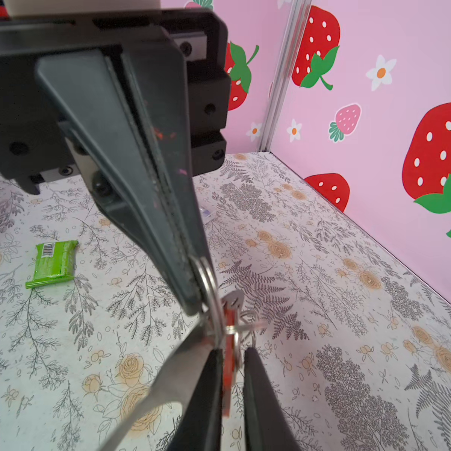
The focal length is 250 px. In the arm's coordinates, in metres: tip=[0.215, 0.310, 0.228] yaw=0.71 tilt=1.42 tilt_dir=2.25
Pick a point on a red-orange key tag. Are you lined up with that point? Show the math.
Red-orange key tag: pixel (229, 363)
Where the gripper would land, going straight down: (230, 363)
Gap right in the picture ~ -0.003 m
Gap up in the picture ~ -0.004 m
Picture right, in the arm's axes = (cos(yaw), sin(yaw)) = (cos(0.71), sin(0.71)) = (0.758, 0.652)
Picture up, in the arm's axes = (-sin(yaw), cos(yaw)) = (-0.652, 0.758)
Move = gap right * picture right + gap up * picture up = -0.003 * (0.758, 0.652) + (-0.004) * (-0.652, 0.758) = (0.000, -0.005) m
Goal = tip + move = (0.215, 0.310) + (0.000, -0.005) = (0.215, 0.305) m
Distance to move = sqrt(0.000**2 + (-0.005)**2) = 0.005 m
Lined up (within 0.02 m)? 0.005 < 0.02, so yes
